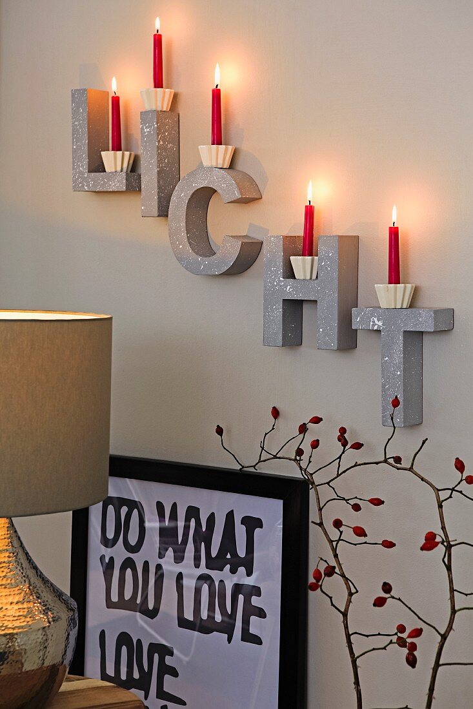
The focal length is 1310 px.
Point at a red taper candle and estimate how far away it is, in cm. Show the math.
Location: (217, 111)
Edges: (216, 144), (217, 64)
Size in pixels = sqrt((217 - 216)^2 + (144 - 64)^2) = 80 px
Physical size: about 11.5 cm
Depth = focal length * physical size / size in pixels = 1310 * 11.5 / 80 = 188.3 cm
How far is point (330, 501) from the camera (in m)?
1.85
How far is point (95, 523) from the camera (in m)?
2.06
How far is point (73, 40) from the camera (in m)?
2.07
